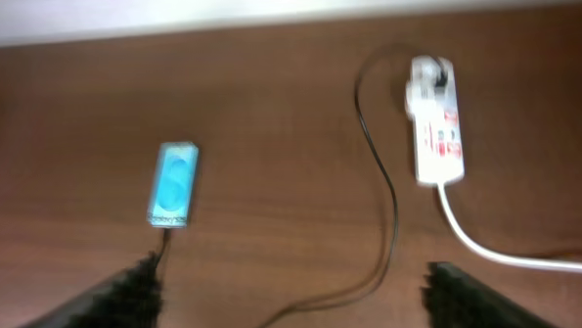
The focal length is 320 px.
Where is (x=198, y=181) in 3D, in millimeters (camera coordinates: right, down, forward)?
(-162, 30, 556)

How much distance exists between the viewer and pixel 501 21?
1.829 feet

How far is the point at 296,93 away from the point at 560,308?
0.49 meters

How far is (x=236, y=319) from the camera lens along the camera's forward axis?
1.522 feet

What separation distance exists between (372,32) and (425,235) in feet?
1.25

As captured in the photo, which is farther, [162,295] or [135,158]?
[135,158]

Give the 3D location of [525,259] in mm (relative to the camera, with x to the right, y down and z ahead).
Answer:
(315, 128, 420)

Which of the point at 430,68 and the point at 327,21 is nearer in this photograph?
the point at 430,68

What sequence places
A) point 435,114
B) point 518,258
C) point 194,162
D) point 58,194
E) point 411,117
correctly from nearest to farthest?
point 518,258 < point 435,114 < point 411,117 < point 194,162 < point 58,194

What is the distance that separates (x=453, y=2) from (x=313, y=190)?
1.415 feet

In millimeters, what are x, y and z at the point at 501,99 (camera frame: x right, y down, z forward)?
(342, -105, 508)

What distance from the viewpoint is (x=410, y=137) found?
1.683 feet

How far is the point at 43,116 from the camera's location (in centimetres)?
68.1

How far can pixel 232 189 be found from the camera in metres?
0.54

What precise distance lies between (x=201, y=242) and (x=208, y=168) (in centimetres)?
12.6

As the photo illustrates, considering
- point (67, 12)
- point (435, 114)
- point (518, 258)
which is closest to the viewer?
point (518, 258)

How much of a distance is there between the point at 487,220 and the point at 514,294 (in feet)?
0.32

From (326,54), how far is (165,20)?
1.165 feet

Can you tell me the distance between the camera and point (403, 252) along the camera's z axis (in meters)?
0.45

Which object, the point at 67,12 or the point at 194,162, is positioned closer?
the point at 194,162

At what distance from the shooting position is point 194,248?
0.51 m

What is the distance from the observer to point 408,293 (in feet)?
1.43

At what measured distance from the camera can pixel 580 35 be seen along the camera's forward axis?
521 mm
